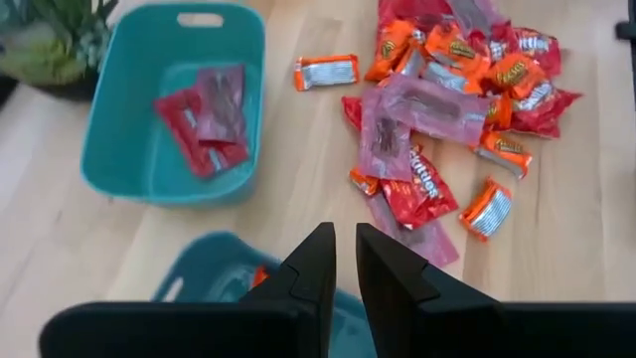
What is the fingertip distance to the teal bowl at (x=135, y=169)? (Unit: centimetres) 29.7
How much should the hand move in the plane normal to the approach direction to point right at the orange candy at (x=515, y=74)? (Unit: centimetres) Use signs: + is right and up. [21.3, 4.6]
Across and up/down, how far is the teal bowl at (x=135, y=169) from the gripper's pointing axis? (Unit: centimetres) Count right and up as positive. [-20.0, -4.5]
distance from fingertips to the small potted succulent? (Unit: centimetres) 36.9
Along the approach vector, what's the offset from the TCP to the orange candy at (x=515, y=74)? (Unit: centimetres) 29.3
